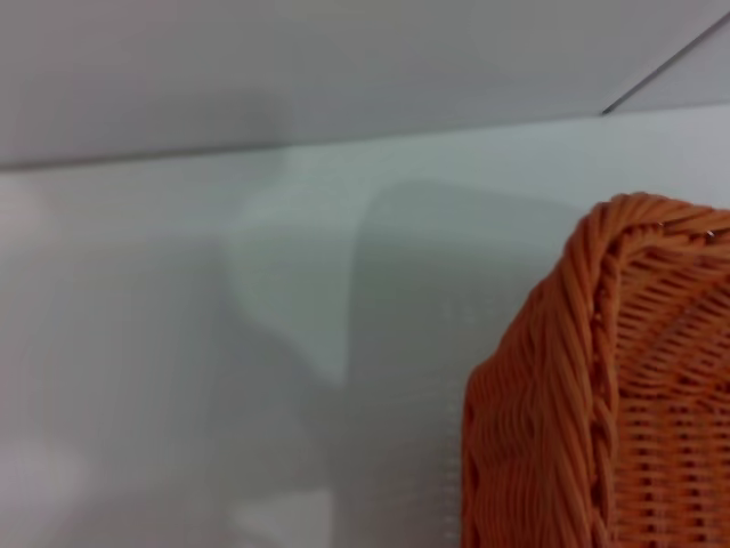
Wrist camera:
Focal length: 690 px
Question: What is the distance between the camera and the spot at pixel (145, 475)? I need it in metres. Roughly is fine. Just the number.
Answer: 0.27

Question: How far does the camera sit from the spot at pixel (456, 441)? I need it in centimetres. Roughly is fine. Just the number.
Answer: 30

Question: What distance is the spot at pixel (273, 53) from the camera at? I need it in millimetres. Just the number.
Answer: 243

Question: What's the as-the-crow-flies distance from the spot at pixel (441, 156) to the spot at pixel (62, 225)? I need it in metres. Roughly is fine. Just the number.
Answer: 0.18

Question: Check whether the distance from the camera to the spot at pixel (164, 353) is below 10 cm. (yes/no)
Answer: No

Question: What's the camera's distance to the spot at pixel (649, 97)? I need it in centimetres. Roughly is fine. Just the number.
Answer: 36

